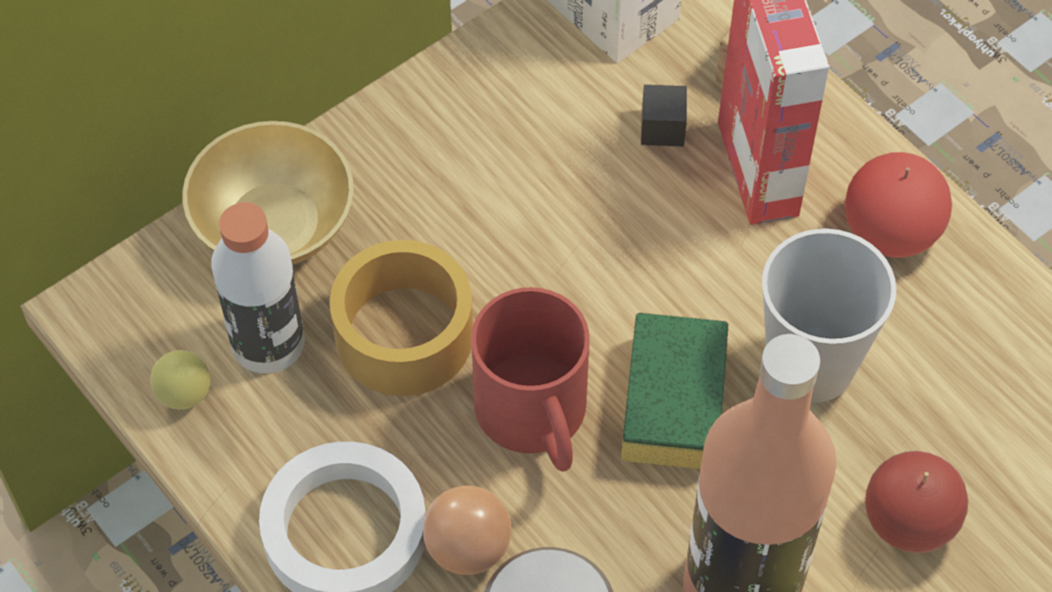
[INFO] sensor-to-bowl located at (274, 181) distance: 154 cm.
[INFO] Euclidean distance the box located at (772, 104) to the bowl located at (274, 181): 37 cm.
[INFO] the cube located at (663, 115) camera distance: 153 cm.
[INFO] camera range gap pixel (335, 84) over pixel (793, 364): 99 cm.
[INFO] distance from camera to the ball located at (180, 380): 142 cm.
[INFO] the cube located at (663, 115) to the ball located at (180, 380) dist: 39 cm.
